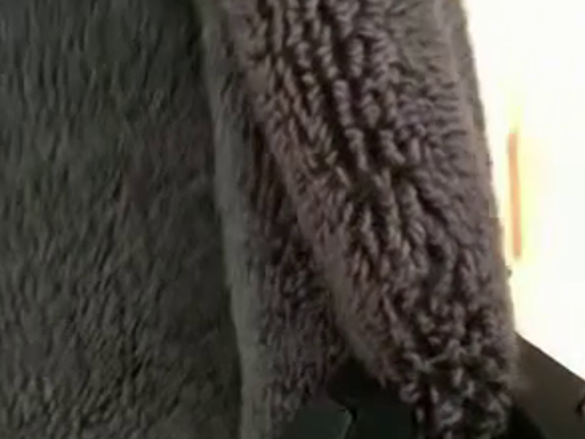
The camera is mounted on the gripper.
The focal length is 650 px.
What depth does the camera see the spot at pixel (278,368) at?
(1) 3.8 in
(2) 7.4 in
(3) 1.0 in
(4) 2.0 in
1
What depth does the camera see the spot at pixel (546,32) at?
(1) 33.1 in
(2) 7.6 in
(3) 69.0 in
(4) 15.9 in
2
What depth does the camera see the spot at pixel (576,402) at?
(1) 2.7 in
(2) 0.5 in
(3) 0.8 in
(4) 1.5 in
1
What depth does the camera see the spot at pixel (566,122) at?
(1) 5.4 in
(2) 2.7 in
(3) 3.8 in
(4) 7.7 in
4
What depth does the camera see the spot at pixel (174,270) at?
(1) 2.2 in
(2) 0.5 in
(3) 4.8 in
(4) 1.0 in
3
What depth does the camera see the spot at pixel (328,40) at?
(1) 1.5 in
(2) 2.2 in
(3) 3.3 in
3
